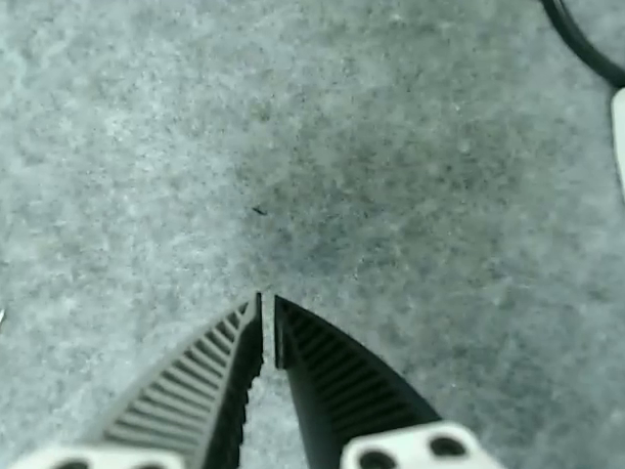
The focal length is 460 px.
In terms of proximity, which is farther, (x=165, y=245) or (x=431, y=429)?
(x=165, y=245)

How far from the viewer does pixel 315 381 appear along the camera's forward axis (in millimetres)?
93

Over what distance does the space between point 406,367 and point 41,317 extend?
0.112 meters

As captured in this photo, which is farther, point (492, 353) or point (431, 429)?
point (492, 353)

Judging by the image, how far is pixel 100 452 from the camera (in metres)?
0.071

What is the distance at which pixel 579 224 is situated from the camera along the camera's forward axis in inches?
5.27

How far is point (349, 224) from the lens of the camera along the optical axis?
135mm

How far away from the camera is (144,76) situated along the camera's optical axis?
0.131 metres

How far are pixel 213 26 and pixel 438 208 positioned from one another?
0.081m

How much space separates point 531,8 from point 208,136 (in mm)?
96

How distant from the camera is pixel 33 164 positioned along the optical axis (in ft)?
0.441

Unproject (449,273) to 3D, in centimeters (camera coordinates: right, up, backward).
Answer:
(4.0, -1.2, -13.6)

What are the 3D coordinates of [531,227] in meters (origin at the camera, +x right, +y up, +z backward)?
(0.063, 0.002, -0.134)

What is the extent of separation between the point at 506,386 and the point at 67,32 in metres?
0.164

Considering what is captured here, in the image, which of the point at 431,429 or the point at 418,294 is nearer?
the point at 431,429

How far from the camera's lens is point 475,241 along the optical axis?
13.5cm

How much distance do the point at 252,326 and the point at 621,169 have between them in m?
0.112

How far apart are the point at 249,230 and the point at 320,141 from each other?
3.3 cm

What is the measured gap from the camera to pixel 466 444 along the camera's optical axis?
0.073 metres

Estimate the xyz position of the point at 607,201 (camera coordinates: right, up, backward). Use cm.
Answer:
(8.4, 1.0, -13.3)

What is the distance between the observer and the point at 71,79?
13.1 cm
